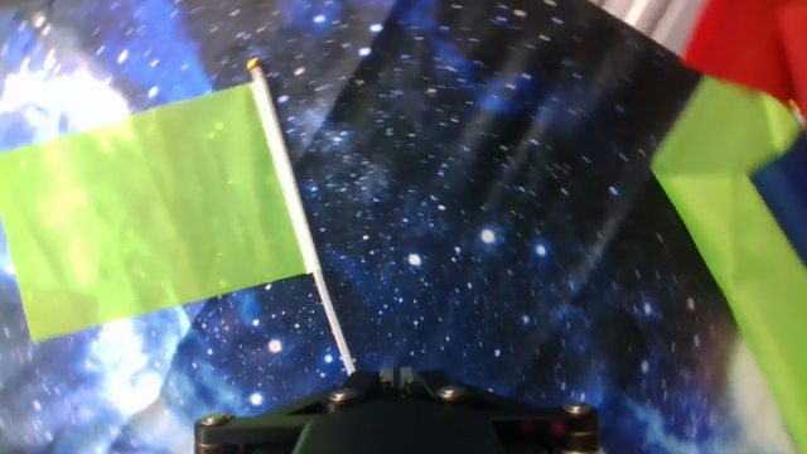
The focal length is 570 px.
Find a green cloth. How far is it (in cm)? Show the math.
Pixel: (144, 212)
Opposite edges: (9, 247), (277, 178)
Span in pixels = sqrt((277 - 9)**2 + (247 - 178)**2) = 277 px
Physical span ~ 19.4 cm
Depth = focal length * physical span / span in pixels = 570 * 19.4 / 277 = 39.9 cm
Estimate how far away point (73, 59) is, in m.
0.401
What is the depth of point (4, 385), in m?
0.399
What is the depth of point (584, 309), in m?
0.392
